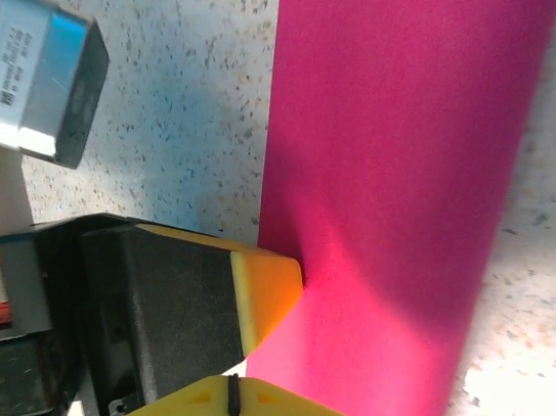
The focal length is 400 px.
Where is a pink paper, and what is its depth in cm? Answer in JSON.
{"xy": [402, 96], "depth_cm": 11.9}
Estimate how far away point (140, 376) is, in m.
0.125
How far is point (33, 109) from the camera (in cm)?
10.7
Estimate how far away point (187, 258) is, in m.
0.122
